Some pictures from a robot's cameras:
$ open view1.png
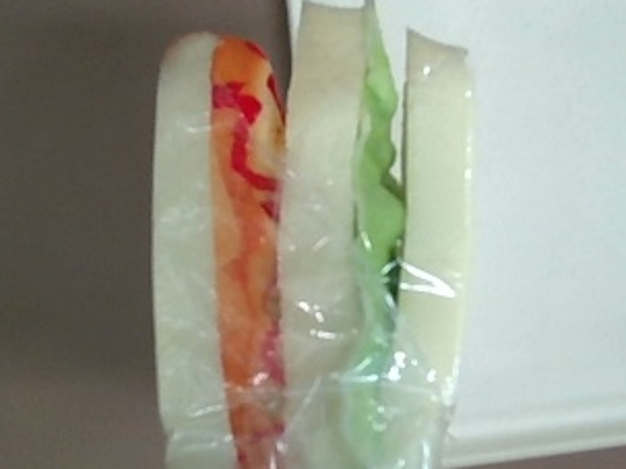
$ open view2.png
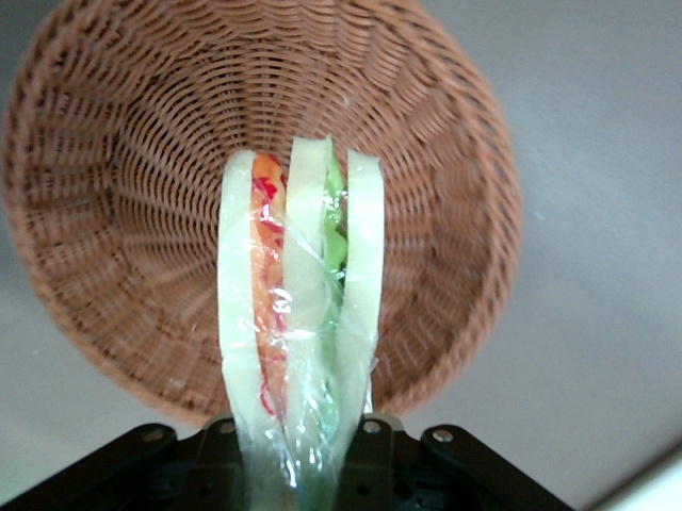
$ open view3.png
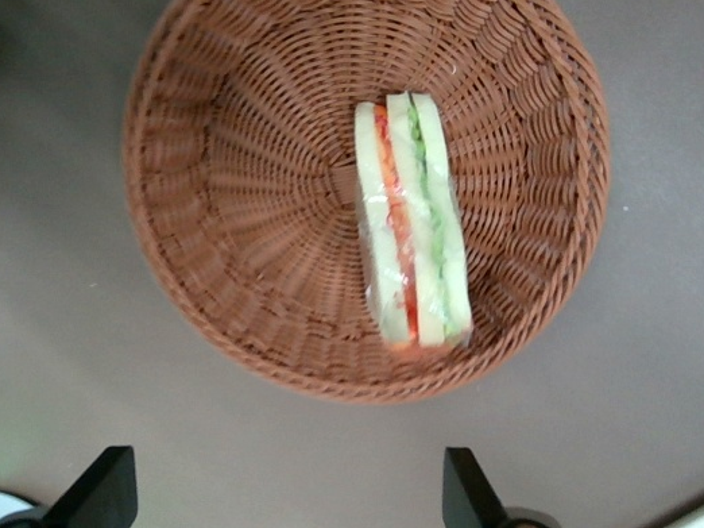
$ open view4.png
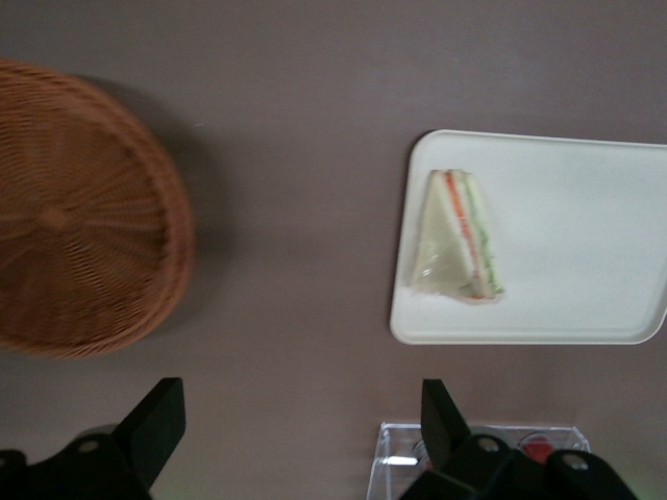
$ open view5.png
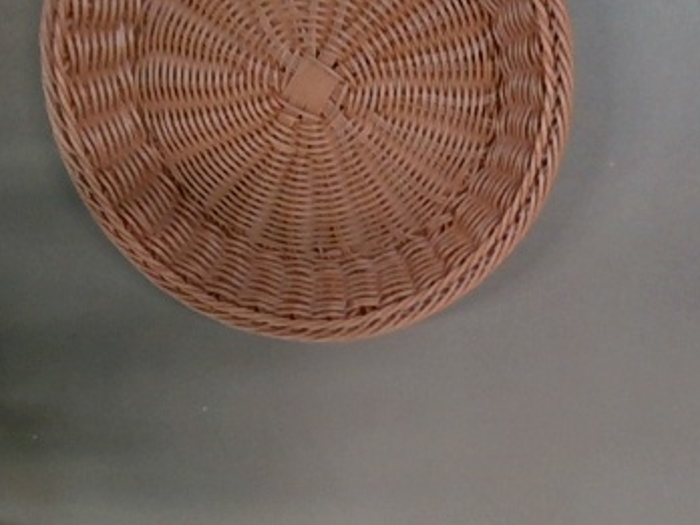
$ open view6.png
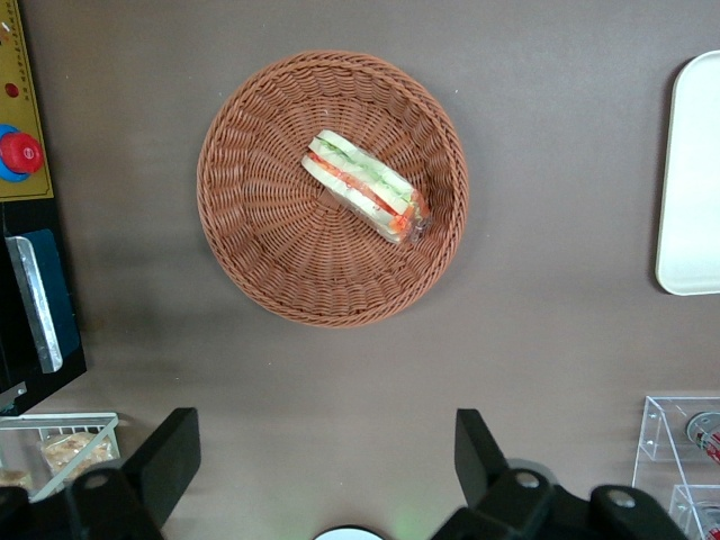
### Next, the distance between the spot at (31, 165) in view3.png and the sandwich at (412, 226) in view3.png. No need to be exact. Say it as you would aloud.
Thirty-one centimetres

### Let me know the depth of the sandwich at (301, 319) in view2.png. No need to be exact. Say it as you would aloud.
Eleven centimetres

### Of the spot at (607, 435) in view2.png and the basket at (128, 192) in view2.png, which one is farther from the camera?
The spot at (607, 435) in view2.png

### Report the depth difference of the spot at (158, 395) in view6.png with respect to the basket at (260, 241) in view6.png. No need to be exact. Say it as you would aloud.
Eight centimetres

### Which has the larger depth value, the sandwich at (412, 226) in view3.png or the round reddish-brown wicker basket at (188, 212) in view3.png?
The round reddish-brown wicker basket

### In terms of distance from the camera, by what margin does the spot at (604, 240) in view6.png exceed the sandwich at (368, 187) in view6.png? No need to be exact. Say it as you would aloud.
Ten centimetres

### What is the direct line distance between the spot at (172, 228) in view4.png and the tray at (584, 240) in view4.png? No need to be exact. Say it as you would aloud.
Forty-eight centimetres

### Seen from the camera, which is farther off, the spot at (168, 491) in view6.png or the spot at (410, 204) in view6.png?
The spot at (410, 204) in view6.png

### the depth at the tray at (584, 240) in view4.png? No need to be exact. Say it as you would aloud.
Fifty centimetres

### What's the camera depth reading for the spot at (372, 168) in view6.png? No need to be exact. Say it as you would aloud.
Forty-two centimetres

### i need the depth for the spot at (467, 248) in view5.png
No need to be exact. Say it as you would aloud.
Forty-six centimetres

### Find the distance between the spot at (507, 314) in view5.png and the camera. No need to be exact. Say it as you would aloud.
Fifty-two centimetres

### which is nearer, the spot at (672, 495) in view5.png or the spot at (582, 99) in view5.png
The spot at (582, 99) in view5.png

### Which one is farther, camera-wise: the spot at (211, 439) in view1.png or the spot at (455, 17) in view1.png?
The spot at (455, 17) in view1.png

